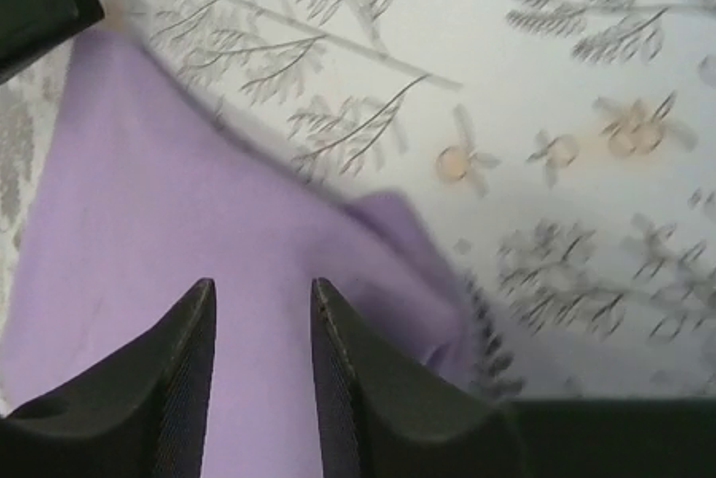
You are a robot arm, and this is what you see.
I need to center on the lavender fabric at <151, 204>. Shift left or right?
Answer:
Pretty sure it's left.
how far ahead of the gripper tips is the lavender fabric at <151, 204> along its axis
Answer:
Still 8.2 cm.
